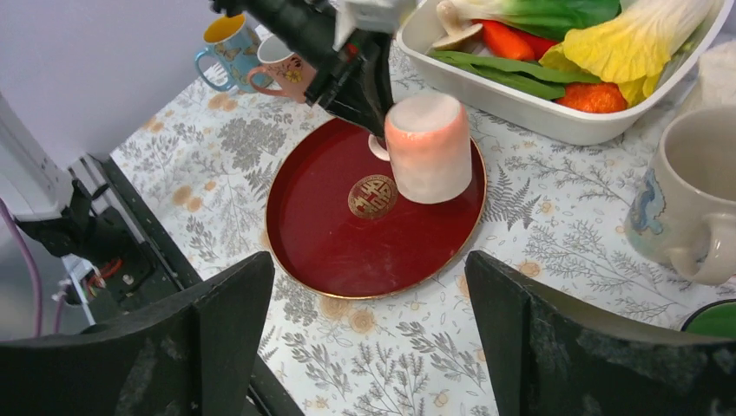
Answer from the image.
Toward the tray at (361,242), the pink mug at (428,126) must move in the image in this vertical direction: down.
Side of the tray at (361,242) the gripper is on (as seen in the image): right
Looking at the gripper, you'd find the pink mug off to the right in this shot.
